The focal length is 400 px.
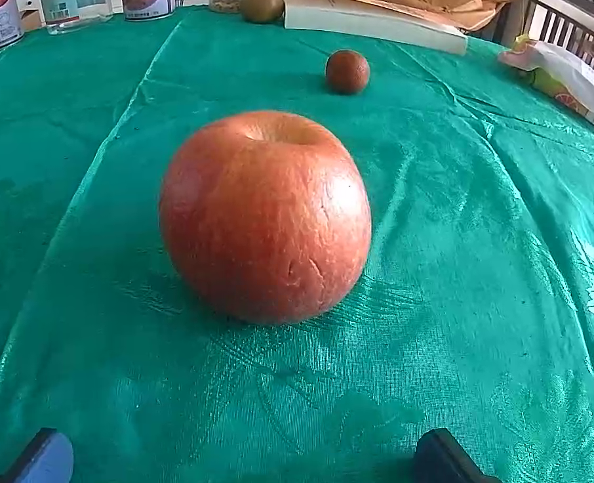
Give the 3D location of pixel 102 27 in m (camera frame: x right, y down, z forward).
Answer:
(-0.217, -0.270, 0.397)

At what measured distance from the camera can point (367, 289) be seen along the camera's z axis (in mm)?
147

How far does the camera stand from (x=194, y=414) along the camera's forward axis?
0.348 ft

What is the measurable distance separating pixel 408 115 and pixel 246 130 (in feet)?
0.575

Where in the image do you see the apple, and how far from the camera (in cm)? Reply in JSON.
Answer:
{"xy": [266, 226], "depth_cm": 9.8}

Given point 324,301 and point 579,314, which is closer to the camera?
point 324,301

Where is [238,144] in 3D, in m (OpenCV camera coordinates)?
(-0.015, -0.026, 0.104)

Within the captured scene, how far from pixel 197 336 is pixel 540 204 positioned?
0.667ft

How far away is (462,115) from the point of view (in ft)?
0.900

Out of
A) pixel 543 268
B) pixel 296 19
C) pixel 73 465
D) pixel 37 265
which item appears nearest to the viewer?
pixel 73 465

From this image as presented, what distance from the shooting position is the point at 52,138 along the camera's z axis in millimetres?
209

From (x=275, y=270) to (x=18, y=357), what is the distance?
0.310 feet

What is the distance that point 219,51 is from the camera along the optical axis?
0.315 meters

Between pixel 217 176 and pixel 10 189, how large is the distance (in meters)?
0.148

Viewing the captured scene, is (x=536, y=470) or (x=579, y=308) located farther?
(x=579, y=308)

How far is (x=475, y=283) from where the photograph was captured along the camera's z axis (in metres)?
0.156

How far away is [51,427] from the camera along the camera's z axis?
0.312ft

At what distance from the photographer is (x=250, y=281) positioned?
0.104 meters
